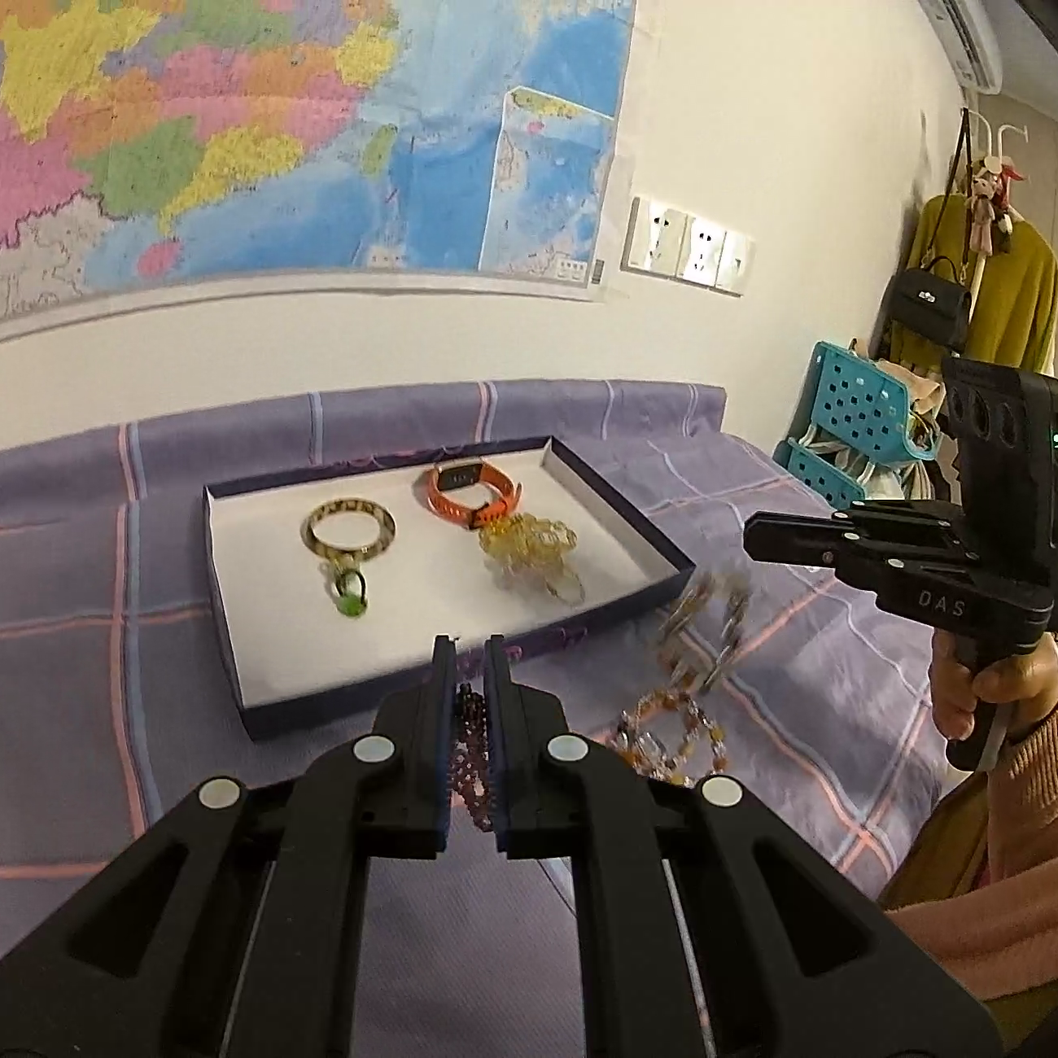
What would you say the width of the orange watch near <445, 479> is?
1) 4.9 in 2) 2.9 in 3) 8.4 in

2) 2.9 in

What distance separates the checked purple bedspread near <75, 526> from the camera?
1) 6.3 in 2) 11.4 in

2) 11.4 in

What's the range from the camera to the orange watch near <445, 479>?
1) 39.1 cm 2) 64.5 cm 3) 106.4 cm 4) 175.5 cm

1) 39.1 cm

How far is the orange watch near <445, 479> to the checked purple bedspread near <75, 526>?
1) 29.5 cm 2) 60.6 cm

1) 29.5 cm

